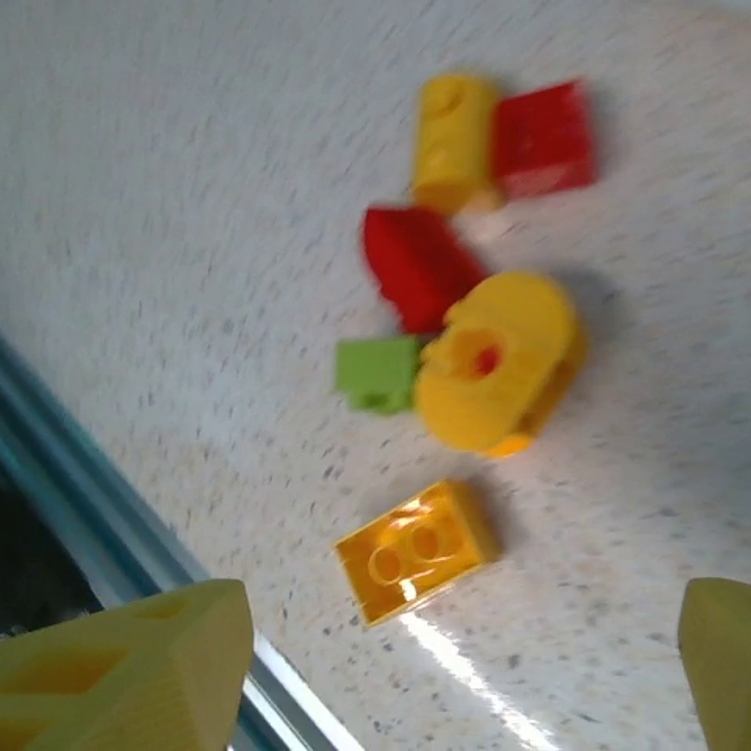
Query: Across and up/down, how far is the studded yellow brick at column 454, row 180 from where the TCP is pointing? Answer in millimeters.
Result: 2 millimeters to the left, 40 millimeters up
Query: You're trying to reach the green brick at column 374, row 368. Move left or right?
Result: Left
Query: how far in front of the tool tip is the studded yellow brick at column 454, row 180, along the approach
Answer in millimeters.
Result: Approx. 161 millimeters
